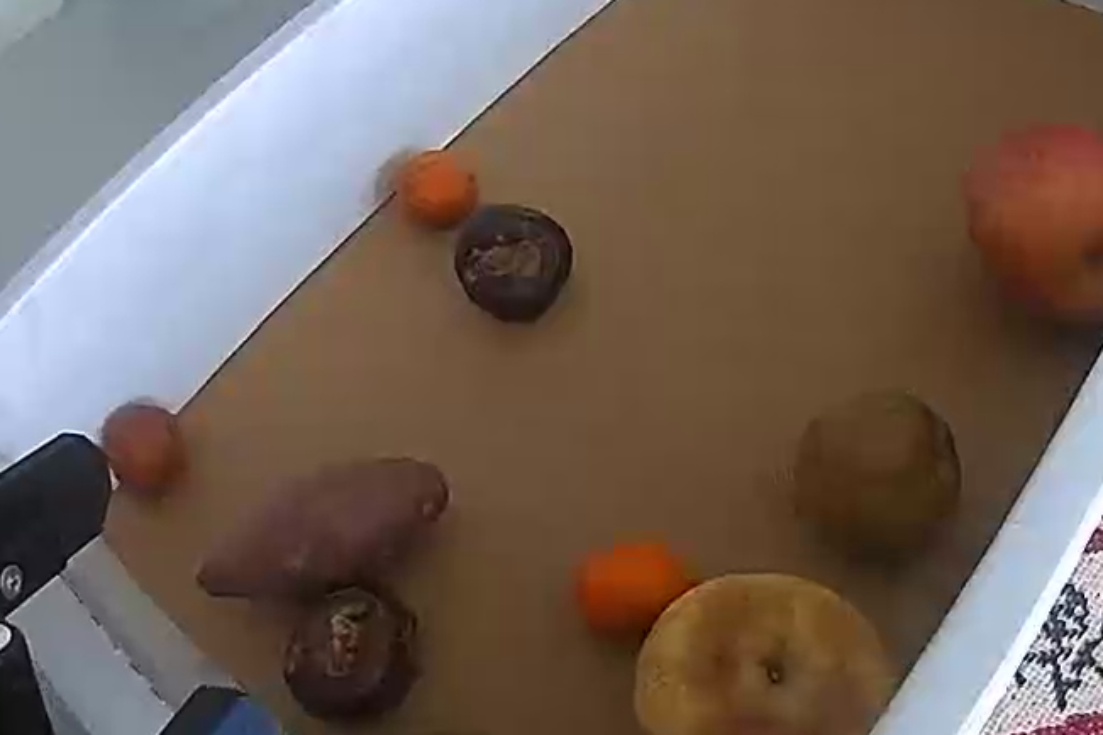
Q: Can I get the width of the brown round fruit near (878,463)?
A: About 4.7cm
